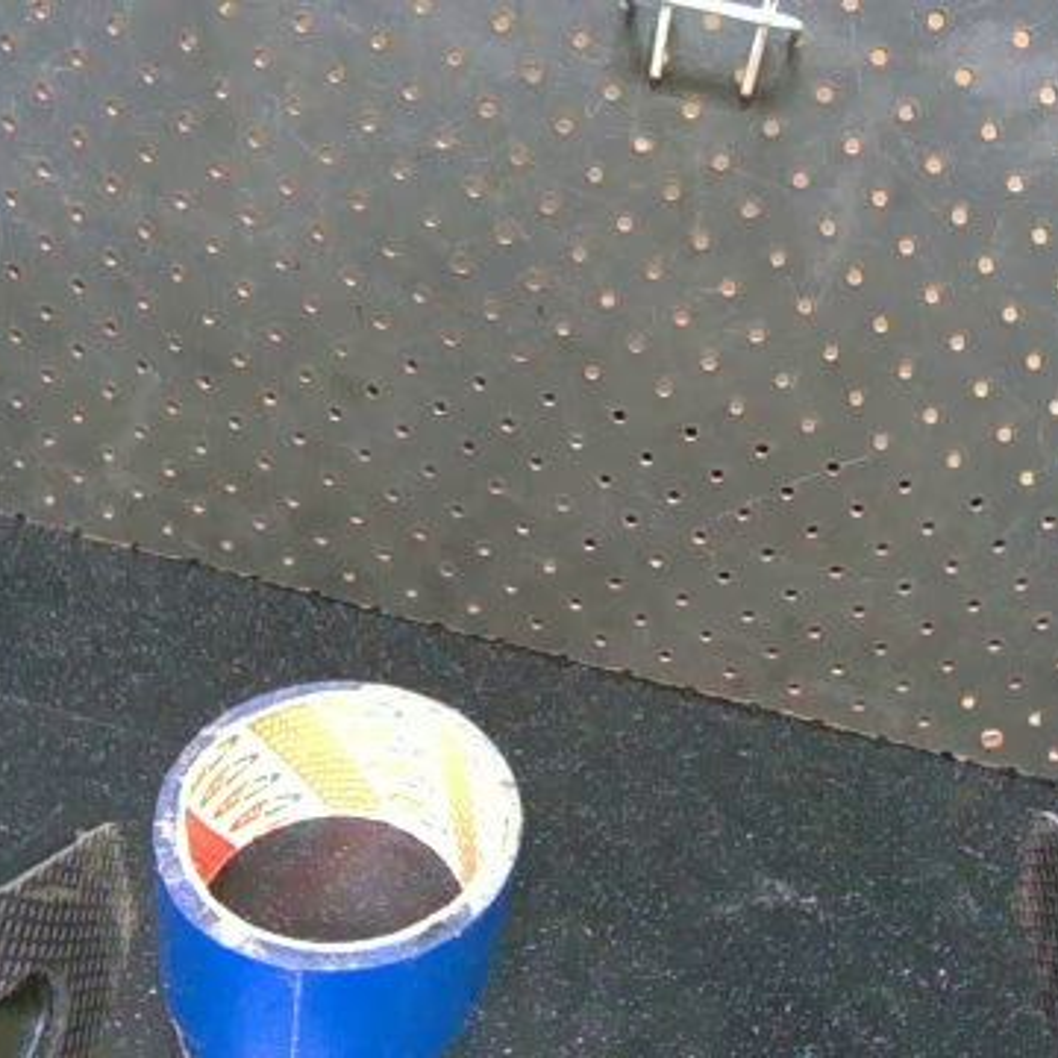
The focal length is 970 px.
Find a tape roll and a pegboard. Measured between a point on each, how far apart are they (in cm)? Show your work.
Tape roll: pixel (330, 750), depth ~ 27.4 cm
Pegboard: pixel (918, 398), depth ~ 31.8 cm
Gap in the image plane ~ 21.2 cm
Depth gap = 31.8 - 27.4 = 4.4 cm
Total distance = sqrt(gap in the image plane**2 + depth gap**2) = sqrt(21.2**2 + 4.4**2) = 21.7 cm
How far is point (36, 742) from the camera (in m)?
0.299
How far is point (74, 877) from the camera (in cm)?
8.7
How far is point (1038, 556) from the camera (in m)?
0.333
